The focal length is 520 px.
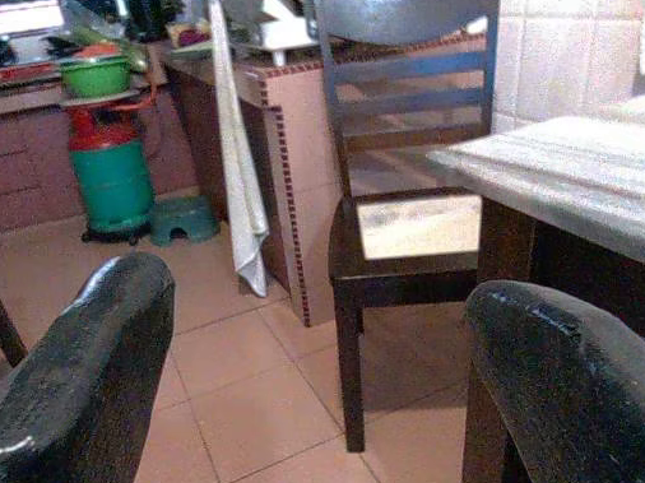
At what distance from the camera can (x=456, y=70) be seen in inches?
45.89

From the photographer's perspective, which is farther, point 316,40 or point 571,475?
point 316,40

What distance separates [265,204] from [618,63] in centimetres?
85.9

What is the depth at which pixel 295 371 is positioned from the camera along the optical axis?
4.255 feet

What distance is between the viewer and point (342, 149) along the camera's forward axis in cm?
117.0

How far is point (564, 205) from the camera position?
1.255ft

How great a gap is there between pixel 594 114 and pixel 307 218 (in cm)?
80.1

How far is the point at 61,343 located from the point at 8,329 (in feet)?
4.315

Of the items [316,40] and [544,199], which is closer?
[544,199]

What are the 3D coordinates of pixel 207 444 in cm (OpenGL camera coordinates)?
(-25.1, -44.1, -111.6)

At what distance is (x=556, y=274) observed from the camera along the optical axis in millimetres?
447

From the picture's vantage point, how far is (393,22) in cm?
110.3

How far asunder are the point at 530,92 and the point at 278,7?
612mm

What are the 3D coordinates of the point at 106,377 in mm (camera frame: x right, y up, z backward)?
(-28, -17, -65)

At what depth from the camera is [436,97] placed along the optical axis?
1.168 metres

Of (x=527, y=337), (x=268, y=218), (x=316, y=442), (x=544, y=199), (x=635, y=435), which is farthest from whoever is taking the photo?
(x=268, y=218)

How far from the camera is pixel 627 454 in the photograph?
0.063 m
